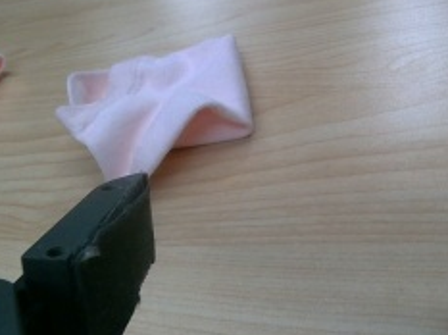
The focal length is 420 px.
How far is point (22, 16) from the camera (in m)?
0.391
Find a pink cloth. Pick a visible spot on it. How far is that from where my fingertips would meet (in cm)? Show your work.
Where the fingertips would meet: pixel (304, 207), depth ≈ 11.2 cm
Pink cloth: pixel (149, 106), depth ≈ 19.8 cm
Ahead = object depth - fingertip depth = 19.8 - 11.2 = 8.6 cm
Right of the fingertips ≈ -6.7 cm
Down from the fingertips ≈ -4.1 cm
Total distance = √(ahead² + right² + down²) = √(8.6² + (-6.7)² + (-4.1)²) = 11.6 cm
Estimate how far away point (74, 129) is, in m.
0.189
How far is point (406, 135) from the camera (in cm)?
16.9
